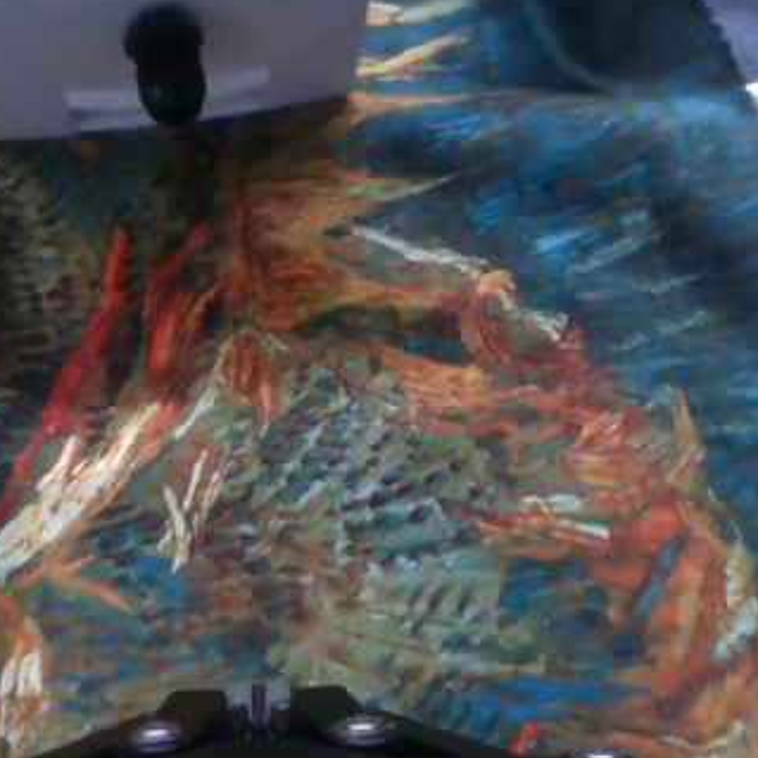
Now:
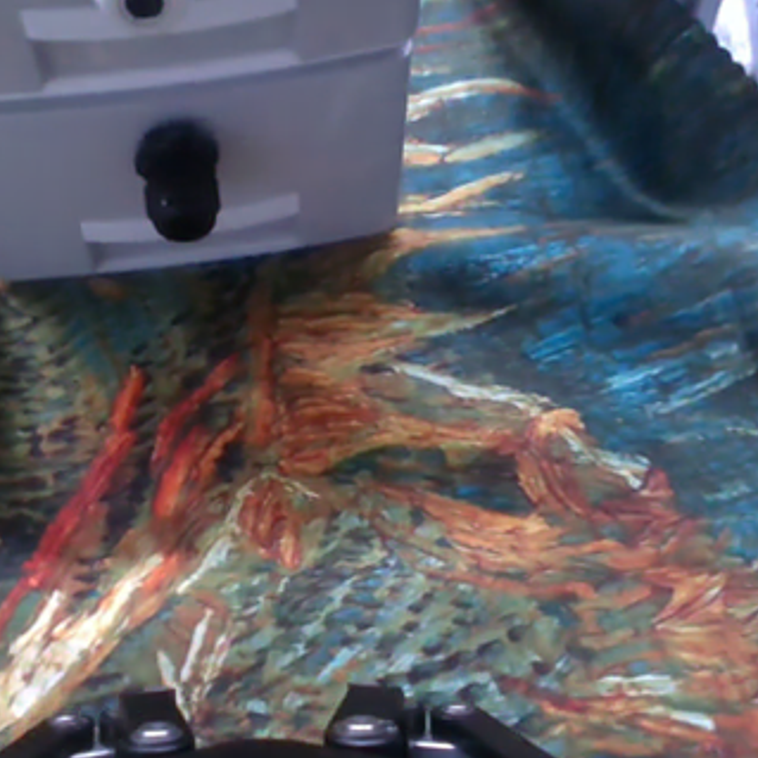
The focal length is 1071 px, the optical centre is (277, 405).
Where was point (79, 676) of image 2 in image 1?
[98, 507]
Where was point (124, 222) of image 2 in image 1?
[109, 93]
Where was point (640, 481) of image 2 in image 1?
[560, 335]
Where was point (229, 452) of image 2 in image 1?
[210, 310]
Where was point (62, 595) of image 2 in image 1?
[77, 439]
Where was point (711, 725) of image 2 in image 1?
[607, 535]
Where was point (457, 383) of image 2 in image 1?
[408, 247]
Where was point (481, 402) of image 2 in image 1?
[429, 265]
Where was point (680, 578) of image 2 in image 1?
[588, 417]
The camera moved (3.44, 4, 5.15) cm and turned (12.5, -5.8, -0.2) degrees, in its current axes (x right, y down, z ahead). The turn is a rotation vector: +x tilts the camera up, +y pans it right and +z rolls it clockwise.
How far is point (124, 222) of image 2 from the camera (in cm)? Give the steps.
Same point in image 1: (109, 93)
Lens distortion: small
Without the rotation = (109, 93) rotated by (-12.5, 5.8, 0.2) degrees = (224, 337)
Parallax in y = 337 − 222 = 115 px
Pixels from centre = 337 − 405 = -68 px
Depth = (focal length × move down − pixels from centre × move ahead) ÷ parallax = (1071 × 4 − (-68) × 5.15) ÷ 115 = (4284 − (-350.2)) ÷ 115 = 4634.2 ÷ 115 = 40.3 cm
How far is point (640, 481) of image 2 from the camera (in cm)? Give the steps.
Same point in image 1: (560, 335)
Lens distortion: small
Without the rotation = (560, 335) rotated by (-12.5, 5.8, 0.2) degrees = (683, 573)
Parallax in y = 573 − 481 = 92 px
Pixels from centre = 573 − 405 = 168 px
Depth = (focal length × move down − pixels from centre × move ahead) ÷ parallax = (1071 × 4 − 168 × 5.15) ÷ 92 = (4284 − 865.2) ÷ 92 = 3418.8 ÷ 92 = 37.2 cm
